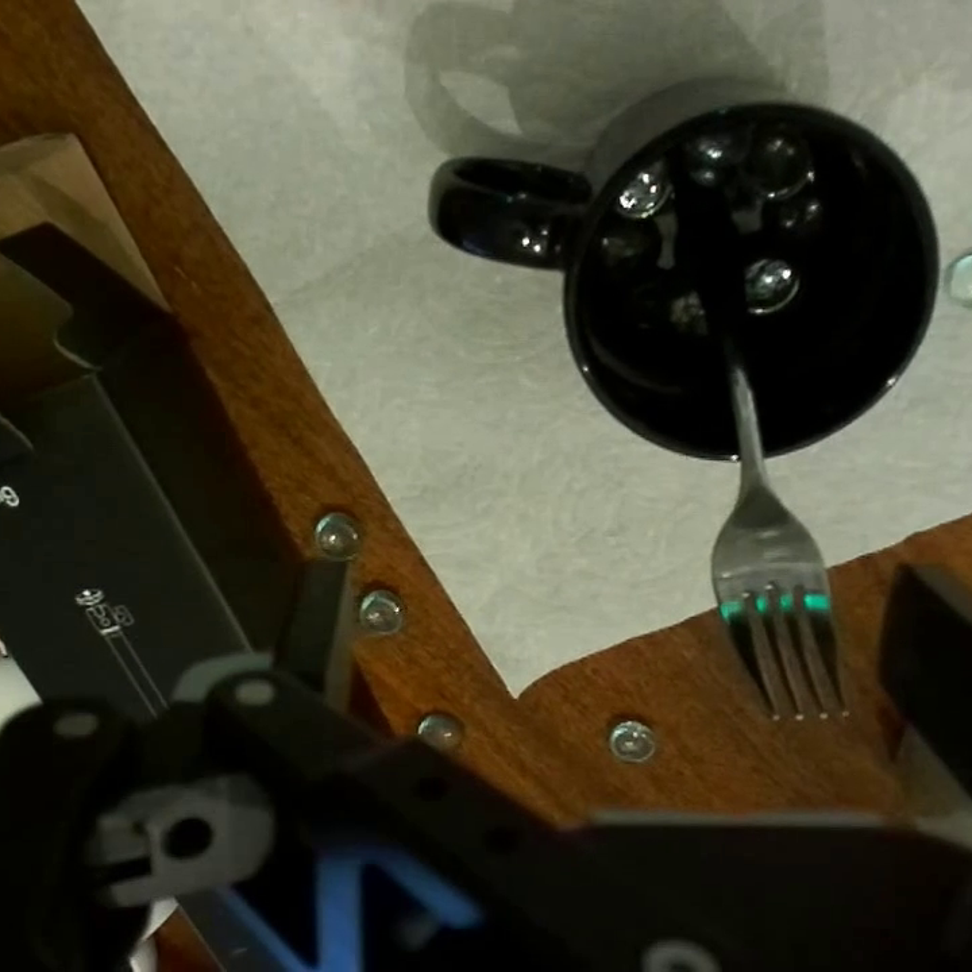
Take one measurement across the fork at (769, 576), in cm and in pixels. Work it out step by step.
Actual size ≈ 9.2 cm
Edges: (731, 348), (793, 718)
Size in the image = √((793 − 731)² + (718 − 348)²) = 375 px
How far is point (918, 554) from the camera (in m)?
0.35
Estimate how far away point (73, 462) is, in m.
0.30
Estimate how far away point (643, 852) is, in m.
0.09
